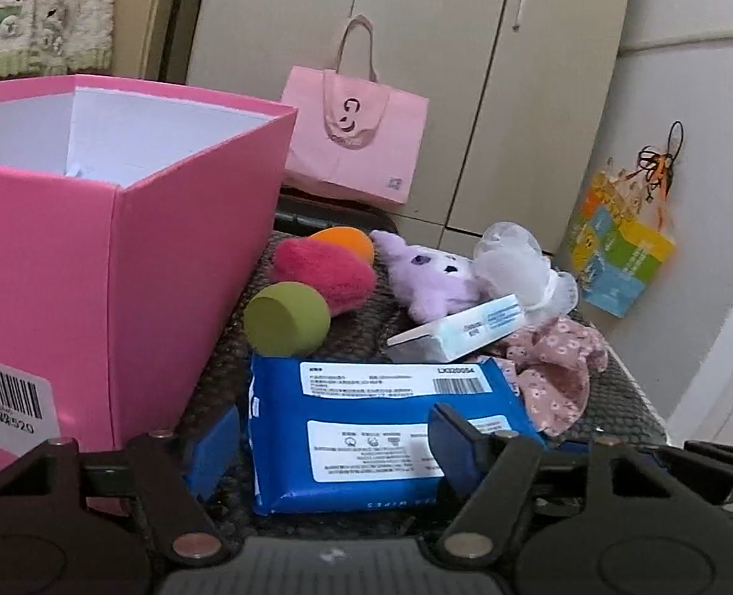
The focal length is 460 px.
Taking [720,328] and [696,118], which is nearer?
[720,328]

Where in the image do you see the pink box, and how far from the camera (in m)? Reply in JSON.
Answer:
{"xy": [13, 269], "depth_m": 0.081}

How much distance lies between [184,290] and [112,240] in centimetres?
6.3

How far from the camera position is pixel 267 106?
1.061 ft

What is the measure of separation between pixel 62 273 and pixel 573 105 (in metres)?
1.234

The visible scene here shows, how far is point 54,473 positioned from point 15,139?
31.0cm

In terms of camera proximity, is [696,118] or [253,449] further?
[696,118]

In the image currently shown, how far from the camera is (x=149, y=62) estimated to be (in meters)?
1.026

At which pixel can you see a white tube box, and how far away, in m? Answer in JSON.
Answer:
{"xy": [473, 327], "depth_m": 0.239}

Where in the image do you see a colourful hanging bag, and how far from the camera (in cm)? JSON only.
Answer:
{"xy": [621, 255], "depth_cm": 77.3}

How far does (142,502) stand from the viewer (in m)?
0.067

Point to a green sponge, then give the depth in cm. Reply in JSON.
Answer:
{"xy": [285, 317], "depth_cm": 21.5}

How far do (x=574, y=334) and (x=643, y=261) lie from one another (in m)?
0.683

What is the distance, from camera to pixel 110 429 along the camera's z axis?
3.99 inches

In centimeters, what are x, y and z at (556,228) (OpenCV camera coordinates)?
(52.5, -18.9, 119.1)

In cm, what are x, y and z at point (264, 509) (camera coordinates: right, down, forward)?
(-3.4, 7.4, 14.6)

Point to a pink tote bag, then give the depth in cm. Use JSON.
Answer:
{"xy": [354, 132], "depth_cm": 92.9}

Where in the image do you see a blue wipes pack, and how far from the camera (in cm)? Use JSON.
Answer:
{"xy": [385, 416], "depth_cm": 19.1}

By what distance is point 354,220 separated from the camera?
3.095ft

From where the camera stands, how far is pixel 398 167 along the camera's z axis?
940mm

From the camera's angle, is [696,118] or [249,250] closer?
[249,250]

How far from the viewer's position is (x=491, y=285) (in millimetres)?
289

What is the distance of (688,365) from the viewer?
2.126ft
